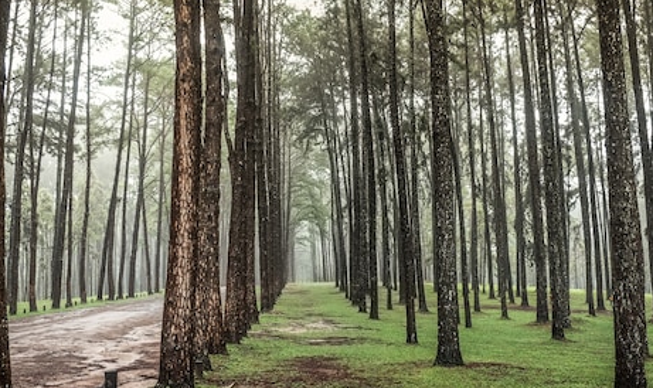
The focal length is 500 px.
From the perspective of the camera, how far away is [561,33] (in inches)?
891

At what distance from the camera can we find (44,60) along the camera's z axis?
80.4 feet

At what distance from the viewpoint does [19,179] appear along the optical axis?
22.4m

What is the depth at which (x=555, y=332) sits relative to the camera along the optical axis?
51.4 feet

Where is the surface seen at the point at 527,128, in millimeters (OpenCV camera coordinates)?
(7609, -2506, 19906)

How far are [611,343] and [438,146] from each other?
868cm

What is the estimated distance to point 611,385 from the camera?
879 cm

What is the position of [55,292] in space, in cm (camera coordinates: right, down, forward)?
(-1380, 502, 2419)

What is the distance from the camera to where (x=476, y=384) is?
8.84m

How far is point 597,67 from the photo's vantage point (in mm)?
29341

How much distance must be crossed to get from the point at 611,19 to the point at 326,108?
884 inches

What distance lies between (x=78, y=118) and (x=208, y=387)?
1011 inches

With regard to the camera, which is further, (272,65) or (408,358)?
(272,65)

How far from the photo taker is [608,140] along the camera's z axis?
8.27 m

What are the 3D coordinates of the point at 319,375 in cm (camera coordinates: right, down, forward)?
(-15, 340, 928)

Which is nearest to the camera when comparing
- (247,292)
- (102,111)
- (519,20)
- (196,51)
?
(196,51)

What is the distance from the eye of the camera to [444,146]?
10930 mm

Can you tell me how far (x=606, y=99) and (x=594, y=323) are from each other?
1523 centimetres

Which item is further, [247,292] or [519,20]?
[519,20]

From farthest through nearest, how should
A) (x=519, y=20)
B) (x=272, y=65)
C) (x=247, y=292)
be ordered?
(x=272, y=65) → (x=519, y=20) → (x=247, y=292)

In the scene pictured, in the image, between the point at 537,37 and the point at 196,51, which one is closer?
the point at 196,51

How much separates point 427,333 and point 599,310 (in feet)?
43.9

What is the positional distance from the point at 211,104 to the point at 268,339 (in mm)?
6958
